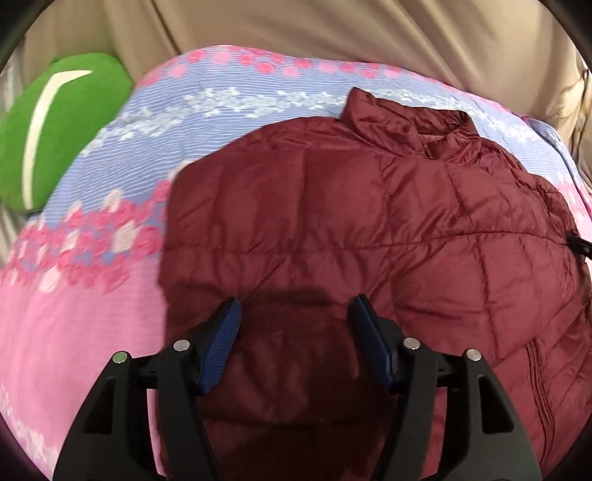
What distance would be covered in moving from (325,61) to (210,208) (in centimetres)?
38.3

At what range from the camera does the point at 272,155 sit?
17.9 centimetres

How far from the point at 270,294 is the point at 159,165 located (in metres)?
0.195

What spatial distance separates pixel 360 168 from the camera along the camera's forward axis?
0.553 ft

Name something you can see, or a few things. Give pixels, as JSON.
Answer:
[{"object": "green cushion", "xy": [63, 130]}]

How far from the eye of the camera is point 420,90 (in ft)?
0.981

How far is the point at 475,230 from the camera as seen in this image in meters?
0.140

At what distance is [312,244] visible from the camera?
0.462 ft

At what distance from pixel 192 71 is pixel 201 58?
0.126ft

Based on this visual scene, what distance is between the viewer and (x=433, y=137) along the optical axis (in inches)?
8.12

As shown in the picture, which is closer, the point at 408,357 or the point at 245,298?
the point at 408,357

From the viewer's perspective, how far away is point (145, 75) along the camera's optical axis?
26.3 cm

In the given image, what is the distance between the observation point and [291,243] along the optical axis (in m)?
0.142

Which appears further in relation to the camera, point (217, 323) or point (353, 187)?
point (353, 187)

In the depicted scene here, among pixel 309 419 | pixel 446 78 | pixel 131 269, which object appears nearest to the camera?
pixel 309 419

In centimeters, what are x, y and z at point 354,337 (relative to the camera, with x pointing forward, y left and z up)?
(10.8, -3.1, -4.9)

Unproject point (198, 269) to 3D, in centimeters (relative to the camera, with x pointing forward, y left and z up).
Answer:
(13.5, 6.2, -1.7)

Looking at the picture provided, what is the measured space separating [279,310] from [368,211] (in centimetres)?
8.7
